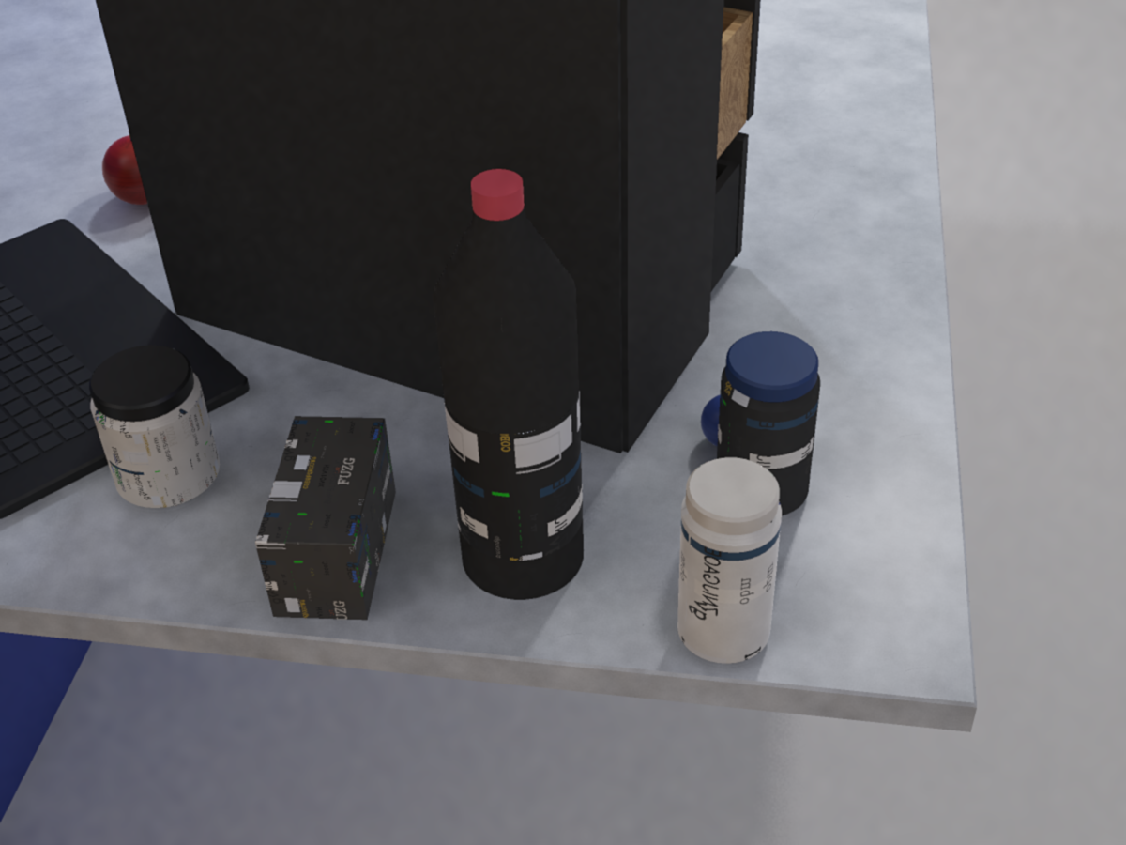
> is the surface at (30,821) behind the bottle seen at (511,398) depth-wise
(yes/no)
yes
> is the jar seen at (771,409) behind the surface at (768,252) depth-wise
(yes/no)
no
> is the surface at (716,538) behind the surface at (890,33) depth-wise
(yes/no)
no
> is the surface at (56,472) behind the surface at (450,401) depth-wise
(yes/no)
yes
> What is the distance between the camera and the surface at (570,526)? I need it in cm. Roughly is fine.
100
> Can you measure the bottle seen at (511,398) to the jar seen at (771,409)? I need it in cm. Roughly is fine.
20
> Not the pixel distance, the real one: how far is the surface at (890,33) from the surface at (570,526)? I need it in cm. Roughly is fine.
89
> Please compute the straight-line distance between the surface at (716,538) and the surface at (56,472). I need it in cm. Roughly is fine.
53
